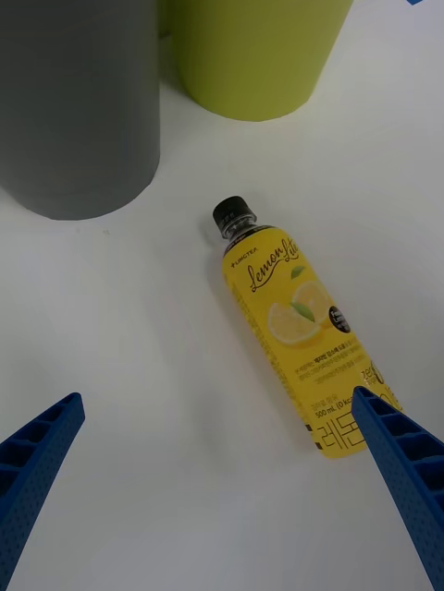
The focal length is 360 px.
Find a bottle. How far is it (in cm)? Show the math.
Position in the image: (312, 349)
Endpoints: (261, 344), (331, 300)
Apparent size = √((331 - 261)² + (344 - 300)²) = 83 px
Real size ≈ 5.8 cm
Distance = focal length × real size / apparent size = 360 × 5.8 / 83 = 25.2 cm
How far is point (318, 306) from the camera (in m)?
0.249
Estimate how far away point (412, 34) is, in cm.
44.3
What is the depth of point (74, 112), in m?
0.223
